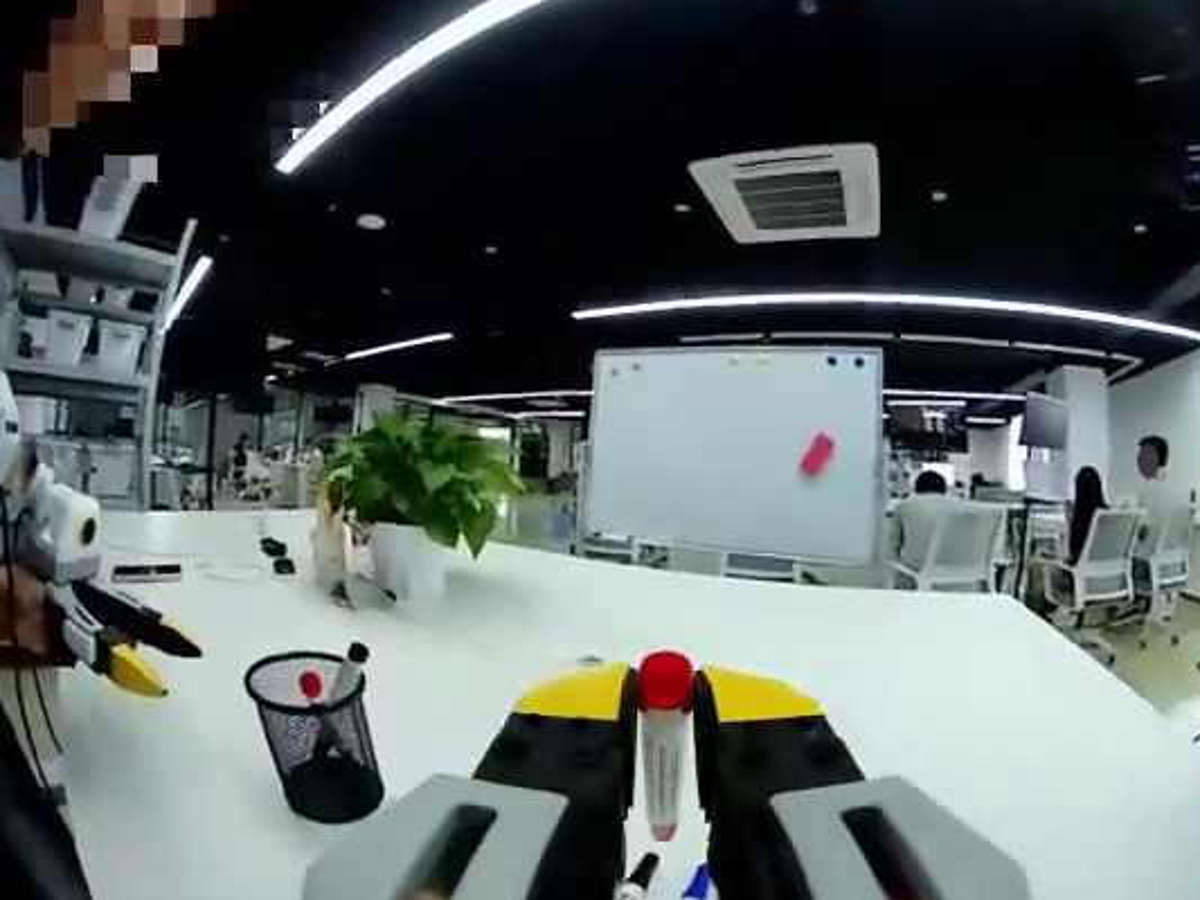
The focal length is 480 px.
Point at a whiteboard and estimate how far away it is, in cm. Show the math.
Location: (699, 435)
Endpoints: (731, 550), (735, 350)
Size in pixels = √((735 - 731)² + (550 - 350)²) = 200 px
True size ≈ 60.4 cm
Distance from the camera = focal length · true size / size in pixels = 480 · 60.4 / 200 = 145.0 cm
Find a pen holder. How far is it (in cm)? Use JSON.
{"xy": [320, 739], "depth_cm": 19.8}
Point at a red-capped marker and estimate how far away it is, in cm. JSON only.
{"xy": [665, 676], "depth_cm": 10.7}
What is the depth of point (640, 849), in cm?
23.1
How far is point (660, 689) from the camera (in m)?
0.10
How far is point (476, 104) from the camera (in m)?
1.88
